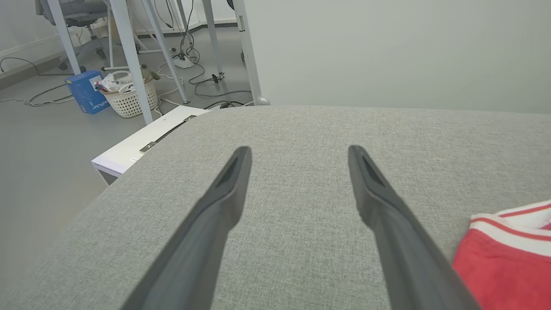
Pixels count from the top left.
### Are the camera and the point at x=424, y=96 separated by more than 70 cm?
No.

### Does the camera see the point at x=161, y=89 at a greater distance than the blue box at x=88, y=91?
Yes.

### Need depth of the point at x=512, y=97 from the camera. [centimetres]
45.1 cm or so.

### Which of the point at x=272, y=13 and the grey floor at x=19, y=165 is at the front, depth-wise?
The point at x=272, y=13 is in front.

